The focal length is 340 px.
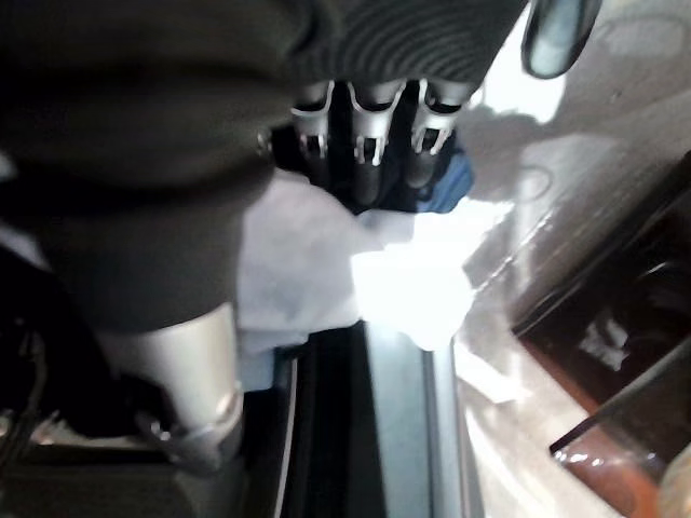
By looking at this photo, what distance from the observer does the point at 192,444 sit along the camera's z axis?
0.266 ft

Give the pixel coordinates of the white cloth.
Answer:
(400,282)

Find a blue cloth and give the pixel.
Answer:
(448, 182)

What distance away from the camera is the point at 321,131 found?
12.0cm

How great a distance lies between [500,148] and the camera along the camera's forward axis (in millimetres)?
537

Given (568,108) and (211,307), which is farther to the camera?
(568,108)

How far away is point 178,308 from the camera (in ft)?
0.213

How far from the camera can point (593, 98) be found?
0.497m

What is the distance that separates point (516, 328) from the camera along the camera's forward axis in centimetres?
64.6

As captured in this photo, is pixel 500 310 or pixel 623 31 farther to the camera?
pixel 500 310

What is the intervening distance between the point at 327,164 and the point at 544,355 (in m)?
0.625

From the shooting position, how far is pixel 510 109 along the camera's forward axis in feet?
1.692

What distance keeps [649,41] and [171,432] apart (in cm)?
71.4

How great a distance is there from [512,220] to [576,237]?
0.107 meters

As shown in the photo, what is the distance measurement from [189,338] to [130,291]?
1.5 cm

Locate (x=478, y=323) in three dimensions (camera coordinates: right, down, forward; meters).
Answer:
(0.285, 0.091, 0.652)

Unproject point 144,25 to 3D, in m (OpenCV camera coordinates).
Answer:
(-0.022, -0.030, 0.040)

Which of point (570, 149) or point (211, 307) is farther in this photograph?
point (570, 149)

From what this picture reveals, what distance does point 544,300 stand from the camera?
62.0cm
